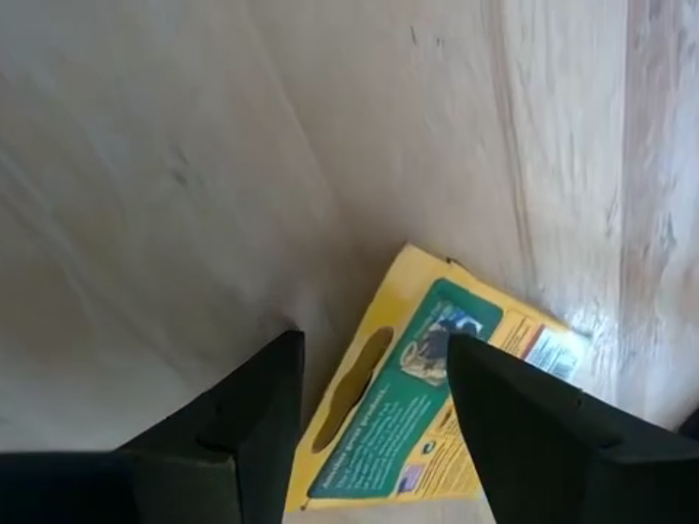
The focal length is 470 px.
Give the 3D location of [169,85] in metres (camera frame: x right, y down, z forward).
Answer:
(-0.028, -0.027, 0.072)

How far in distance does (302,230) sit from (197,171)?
1.00 inches

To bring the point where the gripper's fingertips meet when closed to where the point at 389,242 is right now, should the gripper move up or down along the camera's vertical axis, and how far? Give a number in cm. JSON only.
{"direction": "up", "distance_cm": 2.5}

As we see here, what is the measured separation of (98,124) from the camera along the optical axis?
0.227 ft

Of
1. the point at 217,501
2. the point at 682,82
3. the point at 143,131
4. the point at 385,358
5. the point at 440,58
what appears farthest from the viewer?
the point at 682,82

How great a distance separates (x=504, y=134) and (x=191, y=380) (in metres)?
0.094

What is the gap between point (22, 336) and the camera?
0.248ft

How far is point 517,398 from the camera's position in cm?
7.5

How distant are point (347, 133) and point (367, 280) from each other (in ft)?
0.118

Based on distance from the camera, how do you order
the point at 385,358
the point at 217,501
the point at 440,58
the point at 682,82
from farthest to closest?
the point at 682,82, the point at 385,358, the point at 440,58, the point at 217,501

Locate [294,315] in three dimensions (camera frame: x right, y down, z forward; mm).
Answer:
(-12, 12, 106)

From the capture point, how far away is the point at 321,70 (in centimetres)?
8.5

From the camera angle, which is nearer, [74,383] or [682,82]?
[74,383]

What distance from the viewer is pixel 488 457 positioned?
0.086 metres

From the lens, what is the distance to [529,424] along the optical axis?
0.235 ft

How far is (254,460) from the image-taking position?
0.214 feet

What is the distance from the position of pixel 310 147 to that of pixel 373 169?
0.054ft

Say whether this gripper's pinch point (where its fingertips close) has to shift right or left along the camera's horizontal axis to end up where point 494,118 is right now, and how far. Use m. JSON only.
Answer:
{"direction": "right", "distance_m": 0.028}

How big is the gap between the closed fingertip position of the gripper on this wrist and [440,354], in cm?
2.7

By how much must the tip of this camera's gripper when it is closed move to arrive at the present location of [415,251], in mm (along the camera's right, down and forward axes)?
(10, -23, 5)

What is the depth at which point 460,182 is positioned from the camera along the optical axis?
0.117 m

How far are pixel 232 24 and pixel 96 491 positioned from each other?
0.067 m

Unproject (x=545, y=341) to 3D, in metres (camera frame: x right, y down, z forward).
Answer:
(0.067, 0.027, 0.165)

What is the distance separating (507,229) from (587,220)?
0.129ft

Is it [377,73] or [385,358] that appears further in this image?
[385,358]

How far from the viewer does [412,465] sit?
14.5 centimetres

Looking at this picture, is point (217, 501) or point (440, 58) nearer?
point (217, 501)
